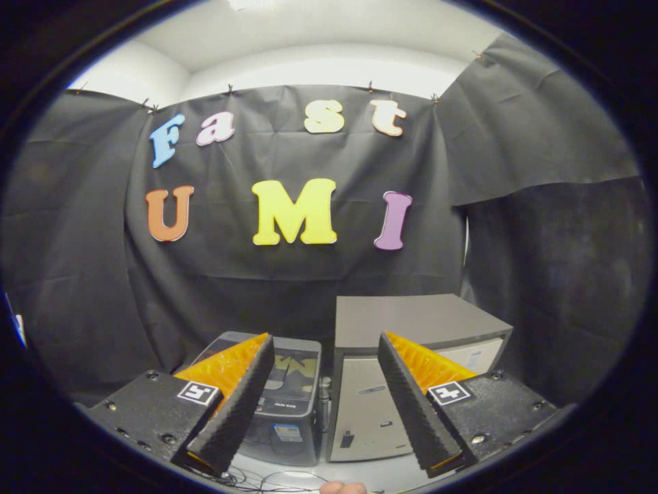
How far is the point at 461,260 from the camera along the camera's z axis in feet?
3.005

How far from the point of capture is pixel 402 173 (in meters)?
0.930

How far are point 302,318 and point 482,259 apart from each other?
0.872 metres

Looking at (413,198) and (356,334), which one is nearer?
(356,334)

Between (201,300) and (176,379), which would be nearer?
(176,379)

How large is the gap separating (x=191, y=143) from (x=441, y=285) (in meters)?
1.548

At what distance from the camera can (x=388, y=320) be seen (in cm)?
46.5

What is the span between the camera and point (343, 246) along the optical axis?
3.113 ft

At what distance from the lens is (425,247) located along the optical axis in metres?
0.948

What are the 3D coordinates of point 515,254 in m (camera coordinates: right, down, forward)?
(0.676, 0.026, 0.581)

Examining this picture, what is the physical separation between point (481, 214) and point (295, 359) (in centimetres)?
96.7

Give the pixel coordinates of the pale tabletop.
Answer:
(363, 474)

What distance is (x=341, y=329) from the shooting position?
422mm

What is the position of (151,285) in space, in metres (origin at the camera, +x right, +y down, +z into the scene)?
(-1.010, 0.247, 0.925)

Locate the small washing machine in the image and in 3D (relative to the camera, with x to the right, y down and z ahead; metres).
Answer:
[288,405], at (-0.099, 0.447, 0.397)

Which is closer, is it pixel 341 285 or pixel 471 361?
pixel 471 361

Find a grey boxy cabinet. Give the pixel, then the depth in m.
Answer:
(419, 318), 0.465 m

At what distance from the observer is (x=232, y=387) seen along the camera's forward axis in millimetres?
73

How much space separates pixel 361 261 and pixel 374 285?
0.147 metres

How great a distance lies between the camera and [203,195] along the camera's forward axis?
0.921 metres
